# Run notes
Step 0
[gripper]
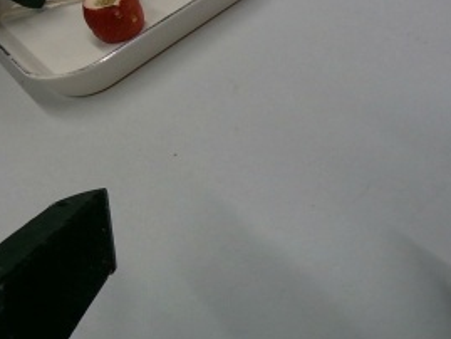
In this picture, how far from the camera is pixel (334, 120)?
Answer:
14.6 centimeters.
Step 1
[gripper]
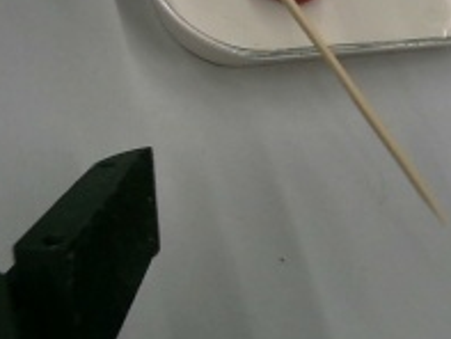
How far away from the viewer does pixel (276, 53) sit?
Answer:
14.5 centimeters.
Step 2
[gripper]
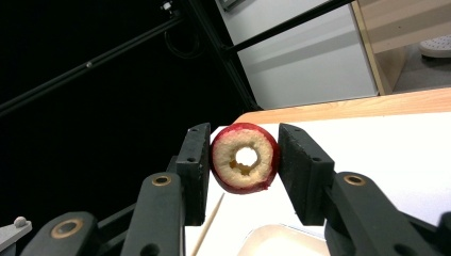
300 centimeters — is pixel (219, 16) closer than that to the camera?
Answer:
Yes.
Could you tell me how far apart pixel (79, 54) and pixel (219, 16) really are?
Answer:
88.3 centimeters.
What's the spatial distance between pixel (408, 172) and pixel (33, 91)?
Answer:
129.1 centimeters.
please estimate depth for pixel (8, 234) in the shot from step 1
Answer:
12.5 centimeters.
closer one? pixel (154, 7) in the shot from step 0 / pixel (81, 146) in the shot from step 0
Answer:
Pixel (81, 146) in the shot from step 0.
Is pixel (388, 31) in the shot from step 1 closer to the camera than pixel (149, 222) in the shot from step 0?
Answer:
No.
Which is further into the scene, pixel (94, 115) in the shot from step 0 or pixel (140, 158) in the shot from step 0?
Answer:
Pixel (94, 115) in the shot from step 0.
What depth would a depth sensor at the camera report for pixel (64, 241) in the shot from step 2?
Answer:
5.0 centimeters.
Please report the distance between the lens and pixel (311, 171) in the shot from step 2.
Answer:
7.1 centimeters.
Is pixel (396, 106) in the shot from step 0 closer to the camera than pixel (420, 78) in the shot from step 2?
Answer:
Yes.
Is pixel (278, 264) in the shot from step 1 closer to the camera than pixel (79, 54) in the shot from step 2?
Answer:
Yes.
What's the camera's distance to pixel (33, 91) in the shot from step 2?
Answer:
99.7 centimeters.
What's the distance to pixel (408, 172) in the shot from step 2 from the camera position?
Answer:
24.6 centimeters.
